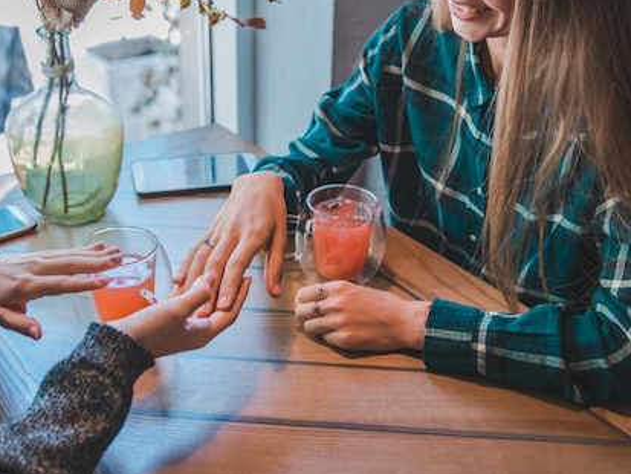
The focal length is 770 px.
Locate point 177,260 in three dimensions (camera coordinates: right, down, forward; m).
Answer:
(-0.19, 0.03, 1.08)

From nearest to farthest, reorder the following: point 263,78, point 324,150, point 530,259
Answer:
point 530,259 → point 324,150 → point 263,78

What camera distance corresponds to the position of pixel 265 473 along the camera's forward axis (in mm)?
733

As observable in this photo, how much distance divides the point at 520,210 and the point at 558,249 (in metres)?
0.07

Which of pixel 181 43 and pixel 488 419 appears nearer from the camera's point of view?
pixel 488 419

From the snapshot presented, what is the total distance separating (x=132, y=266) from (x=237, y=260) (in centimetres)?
15

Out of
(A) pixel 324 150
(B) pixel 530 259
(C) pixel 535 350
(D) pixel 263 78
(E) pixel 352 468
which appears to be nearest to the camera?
(E) pixel 352 468

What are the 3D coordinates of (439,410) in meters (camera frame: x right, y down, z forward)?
(0.13, 0.18, 0.82)

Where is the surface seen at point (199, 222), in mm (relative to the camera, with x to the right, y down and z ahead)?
(-181, -23, 1195)

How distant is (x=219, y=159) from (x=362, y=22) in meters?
0.54

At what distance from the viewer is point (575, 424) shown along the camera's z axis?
32.2 inches

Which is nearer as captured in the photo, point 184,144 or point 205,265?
point 205,265

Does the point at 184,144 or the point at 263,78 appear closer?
the point at 184,144

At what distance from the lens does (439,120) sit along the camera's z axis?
1263 mm

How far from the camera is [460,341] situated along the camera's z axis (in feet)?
2.87

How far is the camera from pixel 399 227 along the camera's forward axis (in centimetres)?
142

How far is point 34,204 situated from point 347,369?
22.9 inches

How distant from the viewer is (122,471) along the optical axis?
2.40ft

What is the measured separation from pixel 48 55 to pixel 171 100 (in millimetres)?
1162

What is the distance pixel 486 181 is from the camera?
1.18 metres

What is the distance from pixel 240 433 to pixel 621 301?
0.46 meters

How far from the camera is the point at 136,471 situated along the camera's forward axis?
0.73m

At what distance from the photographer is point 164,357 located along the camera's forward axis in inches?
34.1
